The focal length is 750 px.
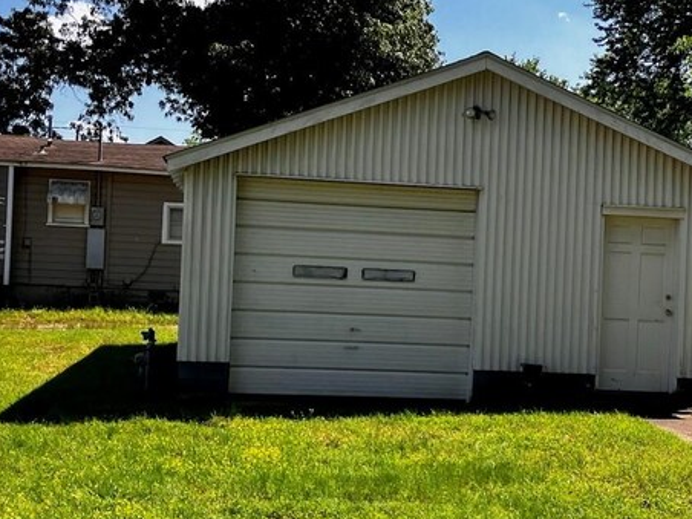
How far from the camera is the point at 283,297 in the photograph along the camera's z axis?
838 centimetres

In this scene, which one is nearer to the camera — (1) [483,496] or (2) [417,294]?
(1) [483,496]

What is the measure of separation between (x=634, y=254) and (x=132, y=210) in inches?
471

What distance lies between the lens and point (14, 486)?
4.76 meters

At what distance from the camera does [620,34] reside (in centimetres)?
2539

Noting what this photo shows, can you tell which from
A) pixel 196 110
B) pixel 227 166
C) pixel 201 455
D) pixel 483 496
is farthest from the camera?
pixel 196 110

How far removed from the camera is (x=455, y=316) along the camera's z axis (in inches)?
334

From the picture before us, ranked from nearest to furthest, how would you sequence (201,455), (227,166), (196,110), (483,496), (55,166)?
(483,496) < (201,455) < (227,166) < (55,166) < (196,110)

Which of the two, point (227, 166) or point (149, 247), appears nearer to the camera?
point (227, 166)

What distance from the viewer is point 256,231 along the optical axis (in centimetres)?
835

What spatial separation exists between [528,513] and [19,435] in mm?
4041

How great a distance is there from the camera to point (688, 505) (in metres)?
4.57

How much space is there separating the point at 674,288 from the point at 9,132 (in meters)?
23.3

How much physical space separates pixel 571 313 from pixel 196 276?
4178 mm

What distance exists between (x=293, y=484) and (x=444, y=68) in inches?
201

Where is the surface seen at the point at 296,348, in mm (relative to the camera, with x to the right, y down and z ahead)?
(-552, 996, 8390)

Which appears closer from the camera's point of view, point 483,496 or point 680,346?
point 483,496

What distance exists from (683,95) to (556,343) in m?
13.6

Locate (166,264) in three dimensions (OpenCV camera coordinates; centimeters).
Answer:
(-408, 12, 1739)

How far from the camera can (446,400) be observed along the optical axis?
8406 millimetres

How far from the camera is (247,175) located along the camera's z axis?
821 cm

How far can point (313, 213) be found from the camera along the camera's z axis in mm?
8434

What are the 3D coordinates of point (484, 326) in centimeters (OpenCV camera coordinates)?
(156, 76, 832)
